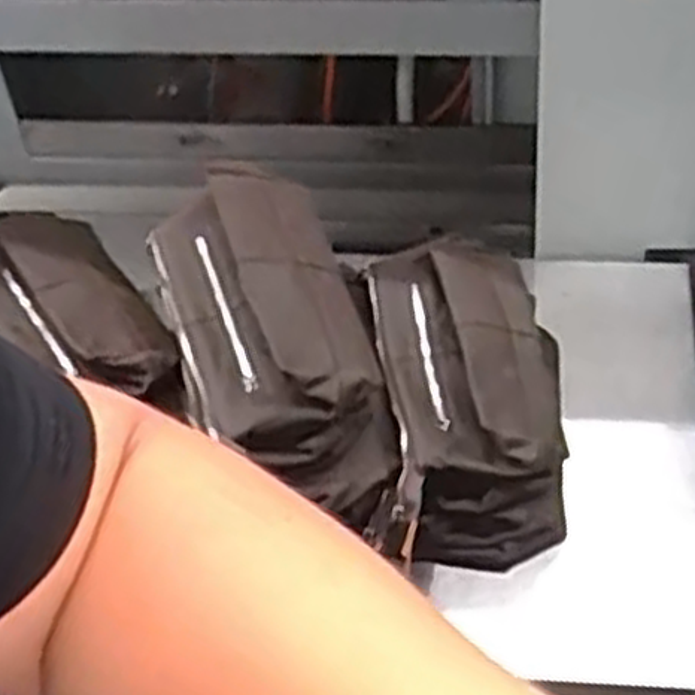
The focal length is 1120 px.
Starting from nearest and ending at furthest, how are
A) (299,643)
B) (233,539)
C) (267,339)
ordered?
(299,643) → (233,539) → (267,339)

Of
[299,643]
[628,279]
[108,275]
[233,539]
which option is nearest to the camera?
[299,643]

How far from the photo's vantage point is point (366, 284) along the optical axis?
0.960 metres

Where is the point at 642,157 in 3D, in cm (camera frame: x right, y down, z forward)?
(28.7, -18.5, 108.6)

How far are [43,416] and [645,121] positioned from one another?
0.811m

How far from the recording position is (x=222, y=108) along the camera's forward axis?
186.6cm

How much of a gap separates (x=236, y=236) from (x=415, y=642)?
1.846ft

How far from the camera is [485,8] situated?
1.063m

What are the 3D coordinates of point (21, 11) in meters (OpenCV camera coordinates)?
(-0.293, -0.303, 1.082)

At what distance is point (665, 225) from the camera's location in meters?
1.116

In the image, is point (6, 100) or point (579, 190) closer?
point (579, 190)

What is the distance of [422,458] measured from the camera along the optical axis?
2.575ft

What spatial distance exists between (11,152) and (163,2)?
740mm

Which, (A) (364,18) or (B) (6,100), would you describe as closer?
(A) (364,18)

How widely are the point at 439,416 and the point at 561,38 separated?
1.436 feet

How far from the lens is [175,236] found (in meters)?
0.873

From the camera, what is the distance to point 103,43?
1104mm

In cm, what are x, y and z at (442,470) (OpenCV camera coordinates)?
(6.6, 8.6, 78.0)

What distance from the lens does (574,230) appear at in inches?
46.51

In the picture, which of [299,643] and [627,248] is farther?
[627,248]

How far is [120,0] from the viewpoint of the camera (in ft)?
3.486

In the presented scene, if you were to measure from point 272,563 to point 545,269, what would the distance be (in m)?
0.805
